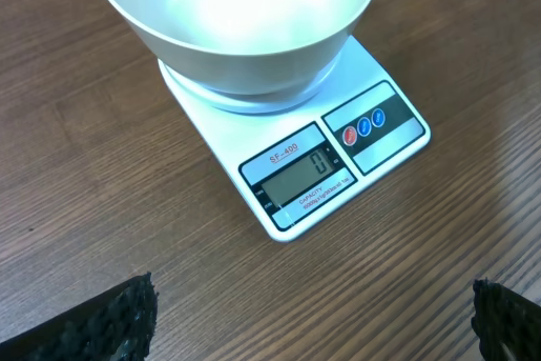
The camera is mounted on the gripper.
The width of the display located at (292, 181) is 0.020m.
